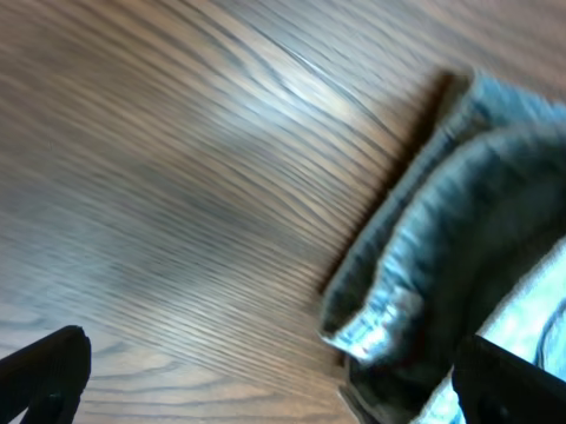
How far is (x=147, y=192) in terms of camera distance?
6.75 inches

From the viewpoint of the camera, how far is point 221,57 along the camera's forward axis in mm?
160

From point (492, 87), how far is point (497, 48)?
0.061ft

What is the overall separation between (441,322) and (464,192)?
0.069m

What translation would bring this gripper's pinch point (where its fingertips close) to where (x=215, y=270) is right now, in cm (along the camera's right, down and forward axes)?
(-3.1, -0.5, 9.6)

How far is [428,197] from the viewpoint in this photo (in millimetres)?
187

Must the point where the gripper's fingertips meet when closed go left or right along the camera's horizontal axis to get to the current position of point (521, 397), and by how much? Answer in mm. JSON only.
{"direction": "right", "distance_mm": 48}

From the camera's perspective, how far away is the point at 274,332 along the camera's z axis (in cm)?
21.0

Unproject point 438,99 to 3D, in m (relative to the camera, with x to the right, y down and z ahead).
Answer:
(0.075, -0.054, 0.186)

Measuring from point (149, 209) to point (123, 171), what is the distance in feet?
0.066

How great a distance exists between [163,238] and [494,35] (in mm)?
183

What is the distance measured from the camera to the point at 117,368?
0.648 feet

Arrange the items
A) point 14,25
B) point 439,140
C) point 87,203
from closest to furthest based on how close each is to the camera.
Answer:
point 14,25
point 87,203
point 439,140

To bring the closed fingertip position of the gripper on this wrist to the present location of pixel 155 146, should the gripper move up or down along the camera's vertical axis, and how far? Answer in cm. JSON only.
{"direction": "up", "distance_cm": 6.3}

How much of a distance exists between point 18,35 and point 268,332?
176 millimetres

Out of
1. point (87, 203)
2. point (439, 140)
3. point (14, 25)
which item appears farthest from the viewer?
point (439, 140)

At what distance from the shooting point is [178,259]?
0.185 m

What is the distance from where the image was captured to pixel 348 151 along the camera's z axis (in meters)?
0.185

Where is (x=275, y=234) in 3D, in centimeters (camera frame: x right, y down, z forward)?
(-0.4, 1.1, 19.1)

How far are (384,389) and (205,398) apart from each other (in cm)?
10.0

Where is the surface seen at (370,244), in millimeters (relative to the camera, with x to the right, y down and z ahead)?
(45, 17, 197)

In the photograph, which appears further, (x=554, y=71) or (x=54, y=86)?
(x=554, y=71)

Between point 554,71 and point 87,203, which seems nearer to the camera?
point 87,203

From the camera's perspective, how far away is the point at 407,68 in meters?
0.178

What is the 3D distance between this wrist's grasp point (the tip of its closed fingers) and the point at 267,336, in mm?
120

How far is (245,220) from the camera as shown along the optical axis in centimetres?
18.6
